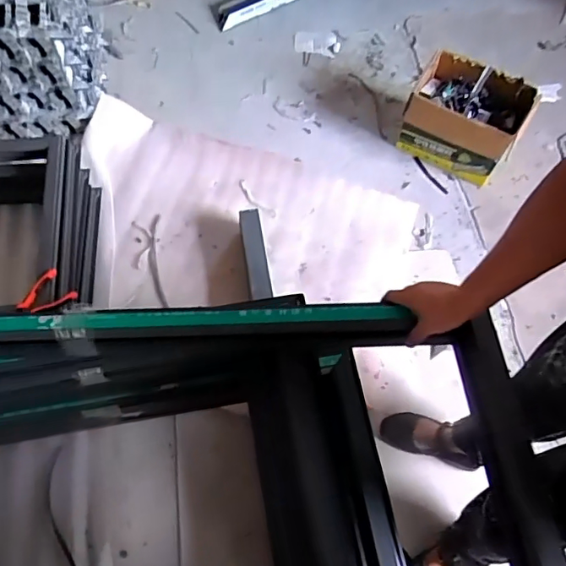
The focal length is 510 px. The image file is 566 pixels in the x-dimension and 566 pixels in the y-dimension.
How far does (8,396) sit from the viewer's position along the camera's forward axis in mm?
854

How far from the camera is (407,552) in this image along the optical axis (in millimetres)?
1163

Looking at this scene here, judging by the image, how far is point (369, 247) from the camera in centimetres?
152.6

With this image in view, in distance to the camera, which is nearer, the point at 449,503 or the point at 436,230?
the point at 449,503

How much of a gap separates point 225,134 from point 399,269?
73.6 centimetres

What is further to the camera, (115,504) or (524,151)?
(524,151)

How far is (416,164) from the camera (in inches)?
66.51

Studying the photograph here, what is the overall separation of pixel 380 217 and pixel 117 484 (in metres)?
1.05

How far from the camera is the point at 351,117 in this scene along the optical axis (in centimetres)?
177.2

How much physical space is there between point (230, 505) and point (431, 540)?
1.538 feet

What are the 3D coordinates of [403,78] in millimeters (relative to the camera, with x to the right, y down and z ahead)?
(438, -743, 1852)

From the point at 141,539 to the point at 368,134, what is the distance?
54.42 inches

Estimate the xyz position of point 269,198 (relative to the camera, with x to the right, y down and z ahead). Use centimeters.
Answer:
(-4.4, -26.8, 160.7)

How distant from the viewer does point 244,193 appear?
5.295ft

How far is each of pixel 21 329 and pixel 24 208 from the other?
3.526 ft

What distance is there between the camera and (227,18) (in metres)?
1.95

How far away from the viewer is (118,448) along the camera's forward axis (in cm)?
129.7

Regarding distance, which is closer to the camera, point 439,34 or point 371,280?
point 371,280

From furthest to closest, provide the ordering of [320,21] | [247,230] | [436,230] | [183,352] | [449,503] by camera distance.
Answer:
[320,21] > [436,230] > [247,230] > [449,503] > [183,352]

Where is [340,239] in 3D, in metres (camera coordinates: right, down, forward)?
(0.175, -0.131, 1.535)

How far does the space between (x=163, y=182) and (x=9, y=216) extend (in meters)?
0.51

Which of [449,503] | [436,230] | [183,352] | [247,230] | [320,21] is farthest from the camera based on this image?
[320,21]

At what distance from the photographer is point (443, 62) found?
1.60 meters
